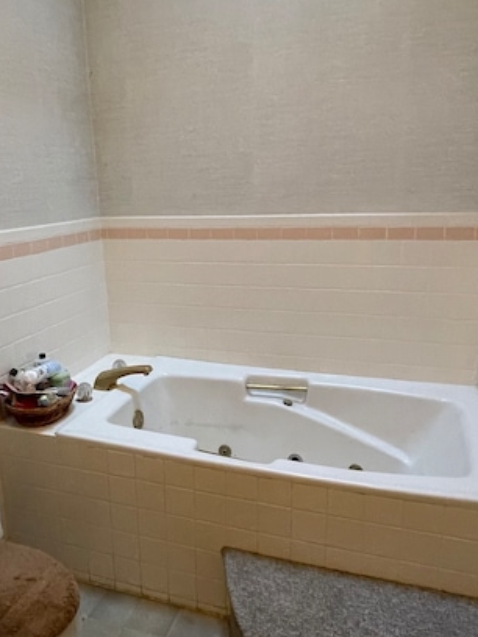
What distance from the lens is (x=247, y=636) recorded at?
1.27 m

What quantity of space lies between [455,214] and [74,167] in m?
1.51

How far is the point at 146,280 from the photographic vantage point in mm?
2307

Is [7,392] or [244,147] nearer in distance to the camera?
[7,392]

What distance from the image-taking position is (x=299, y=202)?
206 centimetres

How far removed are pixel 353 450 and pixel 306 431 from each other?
188 millimetres

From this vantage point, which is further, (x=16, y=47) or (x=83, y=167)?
(x=83, y=167)

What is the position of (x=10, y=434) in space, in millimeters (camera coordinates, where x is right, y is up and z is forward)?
(-797, -399, 1738)

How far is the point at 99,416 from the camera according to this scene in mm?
1818

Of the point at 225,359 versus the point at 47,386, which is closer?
the point at 47,386

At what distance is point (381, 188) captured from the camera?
197 cm

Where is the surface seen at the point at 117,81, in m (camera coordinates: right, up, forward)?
(-0.52, 1.01, 2.13)

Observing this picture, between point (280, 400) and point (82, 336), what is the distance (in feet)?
2.94

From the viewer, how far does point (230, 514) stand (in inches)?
61.1

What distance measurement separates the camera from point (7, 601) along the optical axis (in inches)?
42.4

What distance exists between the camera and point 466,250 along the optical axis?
1935 millimetres

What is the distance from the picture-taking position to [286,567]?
59.3 inches

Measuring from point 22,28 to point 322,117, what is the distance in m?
1.14

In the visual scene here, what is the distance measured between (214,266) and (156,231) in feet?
1.00

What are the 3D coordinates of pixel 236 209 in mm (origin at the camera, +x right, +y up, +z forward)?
(-17, 456, 2130)

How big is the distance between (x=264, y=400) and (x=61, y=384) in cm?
80
